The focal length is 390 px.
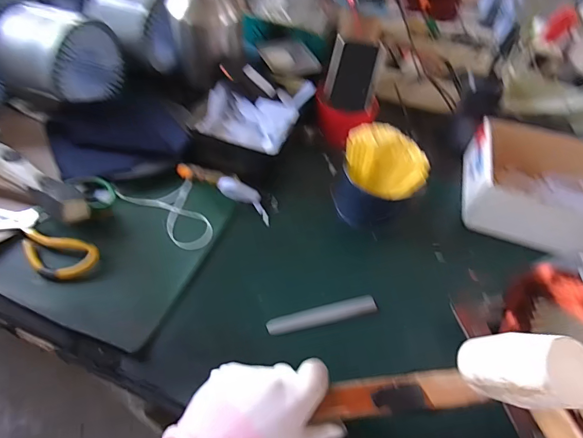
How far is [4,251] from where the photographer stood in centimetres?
46.6

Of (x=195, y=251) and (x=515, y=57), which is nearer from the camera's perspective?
(x=195, y=251)

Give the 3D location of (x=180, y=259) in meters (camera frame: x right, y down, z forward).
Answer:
(-0.140, 0.051, 0.491)

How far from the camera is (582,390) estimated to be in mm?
236

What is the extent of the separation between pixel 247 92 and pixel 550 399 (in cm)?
56.1

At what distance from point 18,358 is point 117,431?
0.329m

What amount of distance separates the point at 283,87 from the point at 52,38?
36.9 centimetres

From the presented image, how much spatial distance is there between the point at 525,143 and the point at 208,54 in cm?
56.0

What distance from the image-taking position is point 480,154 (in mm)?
592

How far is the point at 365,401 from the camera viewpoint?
0.343 m

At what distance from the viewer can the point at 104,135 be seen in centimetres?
56.8

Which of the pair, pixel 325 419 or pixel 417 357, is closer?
pixel 325 419

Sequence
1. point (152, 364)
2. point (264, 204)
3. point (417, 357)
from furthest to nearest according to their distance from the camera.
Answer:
1. point (264, 204)
2. point (417, 357)
3. point (152, 364)

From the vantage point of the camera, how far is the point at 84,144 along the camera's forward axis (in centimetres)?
56.6

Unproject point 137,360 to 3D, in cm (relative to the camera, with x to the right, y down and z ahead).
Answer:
(-15.9, 14.6, 40.1)

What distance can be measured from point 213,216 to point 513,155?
500 millimetres

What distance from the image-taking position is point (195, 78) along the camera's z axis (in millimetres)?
712

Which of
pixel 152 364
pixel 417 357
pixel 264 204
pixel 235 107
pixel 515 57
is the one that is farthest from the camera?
pixel 515 57

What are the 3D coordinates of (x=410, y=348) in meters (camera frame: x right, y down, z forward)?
(0.140, 0.152, 0.466)

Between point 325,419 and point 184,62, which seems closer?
point 325,419

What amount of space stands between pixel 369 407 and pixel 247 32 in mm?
778

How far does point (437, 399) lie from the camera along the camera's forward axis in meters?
0.344

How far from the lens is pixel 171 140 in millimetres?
585
